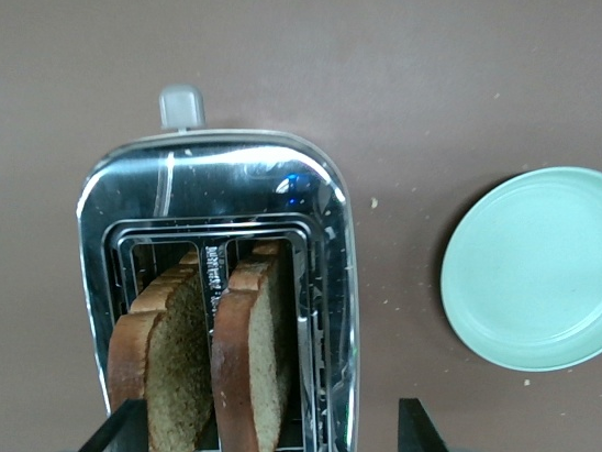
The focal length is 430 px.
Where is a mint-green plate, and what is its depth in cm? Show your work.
Pixel: (545, 266)
Edge pixels: (545, 168), (545, 370)
Size in pixels = 370 - 168 = 202 px
Actual size ~ 19.9 cm
Distance from the camera = focal length * actual size / size in pixels = 430 * 19.9 / 202 = 42.4 cm
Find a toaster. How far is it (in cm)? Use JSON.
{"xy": [211, 193], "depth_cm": 22.1}
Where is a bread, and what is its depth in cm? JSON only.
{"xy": [159, 357], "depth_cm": 22.0}
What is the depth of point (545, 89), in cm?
37.9
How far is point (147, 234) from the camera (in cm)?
22.9
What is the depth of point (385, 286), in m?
0.425
